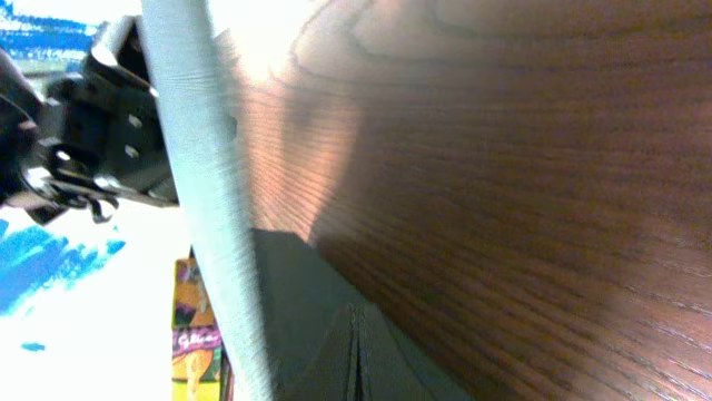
Guess how far pixel (x=402, y=145) is from the lens. Reply in plain English. Roughly 21.2 cm.
Guess how far pixel (x=456, y=330) is from the lens. Reply in plain English. Roughly 16.2 cm.
Guess how far pixel (x=237, y=299) is from the lens. Reply in plain English. Roughly 22.0 cm.
Guess how far pixel (x=287, y=252) is from the lens. Reply in plain English. Roughly 28.2 cm.
Guess how far pixel (x=658, y=77) is from the lens. Reply in plain English. Roughly 11.2 cm.
Guess how far pixel (x=562, y=270) is from the lens. Reply in plain English. Roughly 12.8 cm.
Kindly provide the distance between pixel (x=658, y=77) and pixel (x=237, y=299). Reply in plain English. Roughly 22.2 cm.
